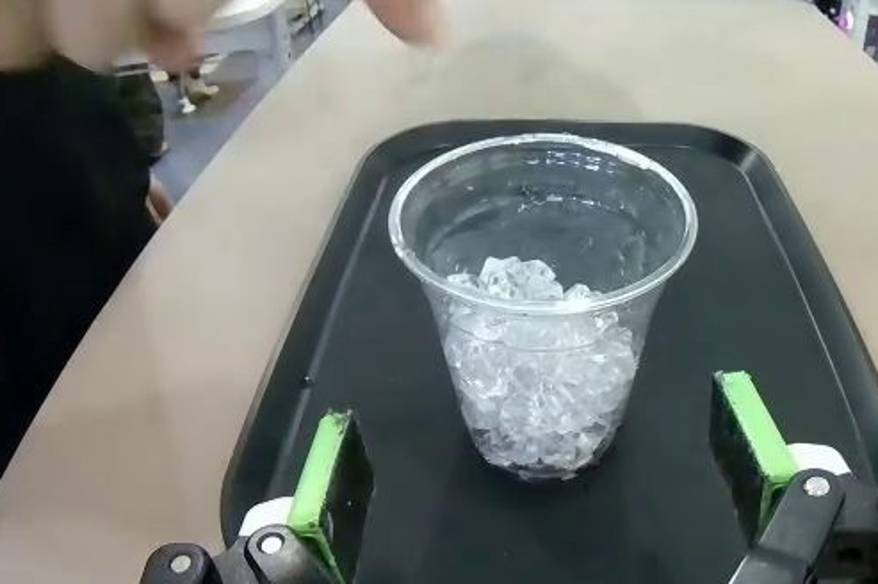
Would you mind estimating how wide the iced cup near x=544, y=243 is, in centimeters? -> Close to 8 cm.
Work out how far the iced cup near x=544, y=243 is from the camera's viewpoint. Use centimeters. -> About 24 cm from the camera.
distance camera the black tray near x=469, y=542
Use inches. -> The depth is 8 in.
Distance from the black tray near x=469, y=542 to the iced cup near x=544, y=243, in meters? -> Just about 0.12 m.
